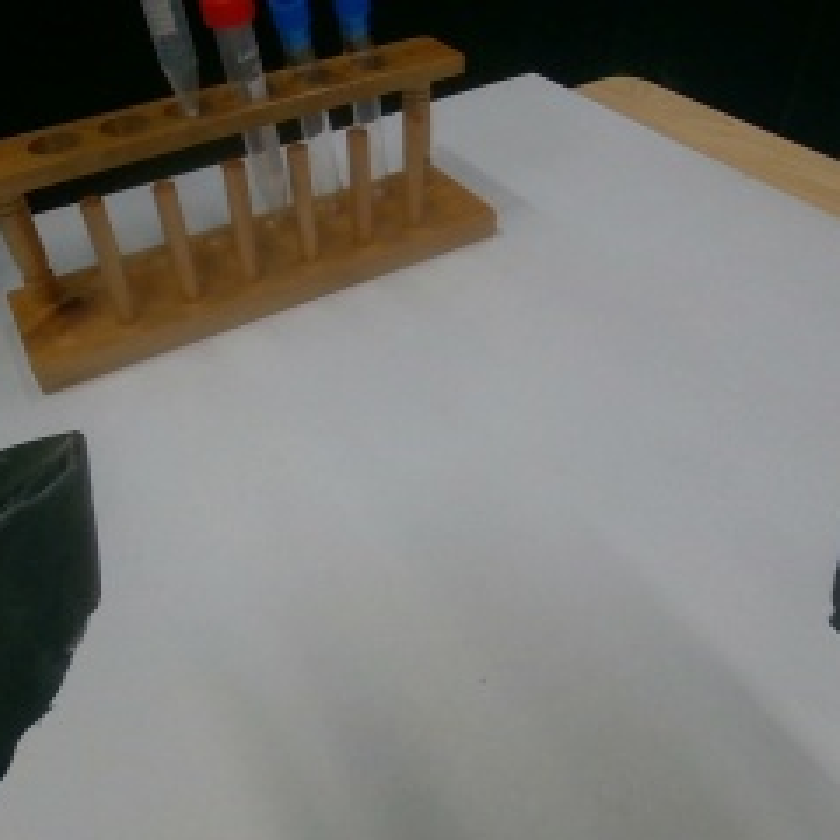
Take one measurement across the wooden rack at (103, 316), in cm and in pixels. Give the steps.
Actual span ≈ 20.0 cm
Edge pixels: (18, 267), (429, 164)
Span in the image = √((429 − 18)² + (267 − 164)²) = 424 px
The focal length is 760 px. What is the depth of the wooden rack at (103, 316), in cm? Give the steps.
Distance from the camera = focal length × actual span ÷ span in the image = 760 × 20.0 ÷ 424 = 35.8 cm
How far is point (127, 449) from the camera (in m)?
0.307
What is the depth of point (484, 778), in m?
0.208
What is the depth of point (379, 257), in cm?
37.9
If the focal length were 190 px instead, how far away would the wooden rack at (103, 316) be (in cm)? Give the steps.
Distance from the camera = focal length × actual span ÷ span in the image = 190 × 20.0 ÷ 424 = 9.0 cm
